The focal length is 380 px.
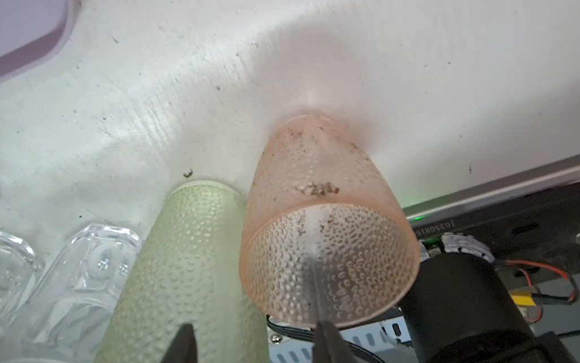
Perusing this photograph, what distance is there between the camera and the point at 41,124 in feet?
0.666

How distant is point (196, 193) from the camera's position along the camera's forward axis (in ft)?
0.726

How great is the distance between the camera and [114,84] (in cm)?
19.2

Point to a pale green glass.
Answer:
(187,307)

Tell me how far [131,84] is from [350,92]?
0.391 ft

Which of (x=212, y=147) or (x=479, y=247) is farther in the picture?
(x=479, y=247)

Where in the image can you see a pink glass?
(328,224)

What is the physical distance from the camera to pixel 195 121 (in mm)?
210

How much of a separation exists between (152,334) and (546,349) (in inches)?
7.14

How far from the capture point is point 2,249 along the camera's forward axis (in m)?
0.249

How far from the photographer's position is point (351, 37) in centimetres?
18.8

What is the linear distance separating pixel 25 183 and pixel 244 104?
0.150 m

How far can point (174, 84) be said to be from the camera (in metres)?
0.194

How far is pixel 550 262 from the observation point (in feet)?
0.917

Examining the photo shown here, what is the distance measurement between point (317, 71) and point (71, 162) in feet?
0.514

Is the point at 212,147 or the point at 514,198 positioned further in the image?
the point at 514,198

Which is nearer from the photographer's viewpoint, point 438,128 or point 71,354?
point 71,354

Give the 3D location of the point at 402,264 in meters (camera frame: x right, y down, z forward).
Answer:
(0.043, 0.029, 0.157)

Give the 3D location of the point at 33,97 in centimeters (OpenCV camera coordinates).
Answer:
(-14.2, -4.3, 19.2)
